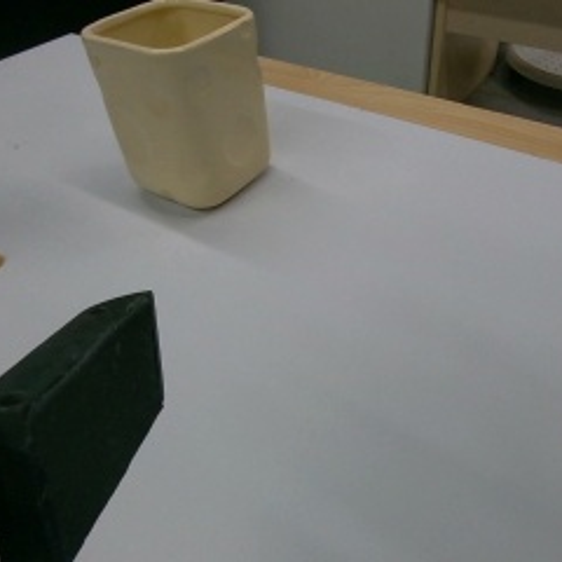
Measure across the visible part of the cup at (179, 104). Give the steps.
Physical span ≈ 9.7 cm
Edges: (113, 127), (260, 78)
Span in the image = √((260 − 113)² + (127 − 78)²) = 155 px
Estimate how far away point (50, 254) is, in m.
0.315
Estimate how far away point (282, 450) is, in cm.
21.8
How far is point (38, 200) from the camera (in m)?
0.359
